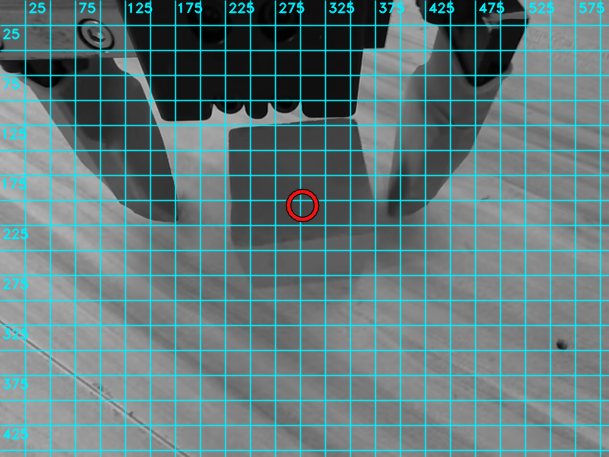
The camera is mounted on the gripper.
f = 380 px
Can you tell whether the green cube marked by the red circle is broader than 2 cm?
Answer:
Yes.
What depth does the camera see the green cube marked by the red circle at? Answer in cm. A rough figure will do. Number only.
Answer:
10
